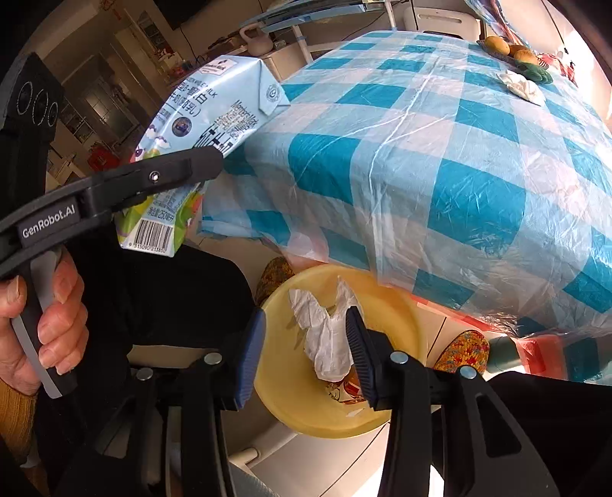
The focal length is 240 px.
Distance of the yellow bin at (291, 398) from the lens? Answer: About 11.6 inches.
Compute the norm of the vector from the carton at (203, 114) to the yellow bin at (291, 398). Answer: I get 13.5 inches.
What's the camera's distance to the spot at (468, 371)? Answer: That's 2.4 inches.
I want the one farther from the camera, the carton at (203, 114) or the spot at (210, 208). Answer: The spot at (210, 208), by depth.
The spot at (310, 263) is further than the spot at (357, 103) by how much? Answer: 6.4 inches.
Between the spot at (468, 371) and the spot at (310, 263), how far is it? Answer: They're about 11.1 inches apart.
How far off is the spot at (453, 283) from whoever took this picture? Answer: About 6.5 inches from the camera.
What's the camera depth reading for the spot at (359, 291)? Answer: About 13.4 inches from the camera.
